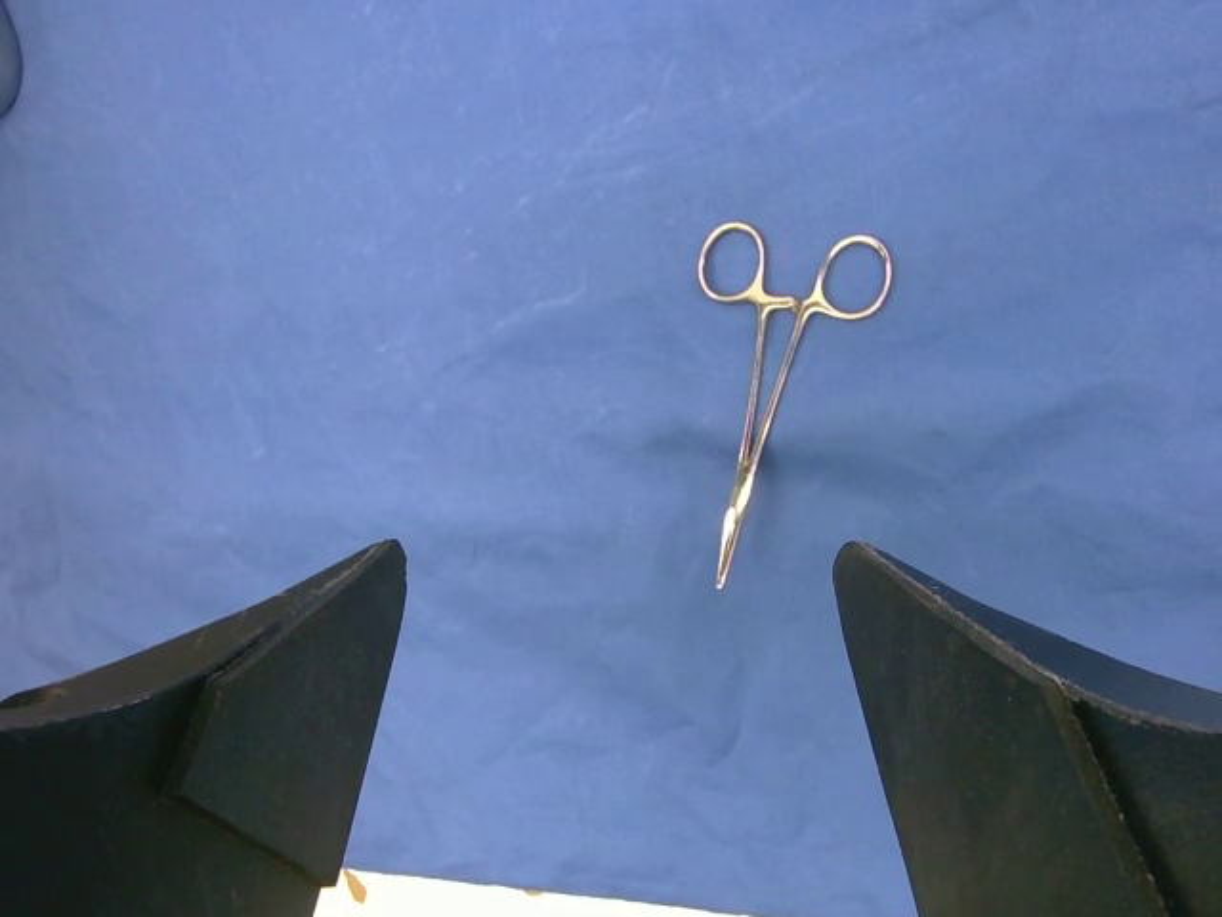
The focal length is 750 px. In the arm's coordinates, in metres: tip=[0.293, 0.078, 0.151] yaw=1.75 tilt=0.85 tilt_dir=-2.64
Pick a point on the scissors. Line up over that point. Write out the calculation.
Scissors: at (753, 295)
Where the gripper would land: (743, 491)
Offset right in the image ≈ 0.003 m
Offset up in the image ≈ 0.069 m
Image right, in the arm's axes = (cos(yaw), sin(yaw)) = (cos(1.75), sin(1.75)) = (-0.178, 0.984)
Image up, in the arm's axes = (-sin(yaw), cos(yaw)) = (-0.984, -0.178)
Move = offset right · image right + offset up · image up = 0.003 · (-0.178, 0.984) + 0.069 · (-0.984, -0.178) = (-0.068, -0.009) m
Goal = tip + move = (0.293, 0.078) + (-0.068, -0.009) = (0.225, 0.069) m
Distance to move = √((-0.068)² + (-0.009)²) = 0.069 m
Lined up before the move (within 0.02 m)? 0.069 ≥ 0.02, so no
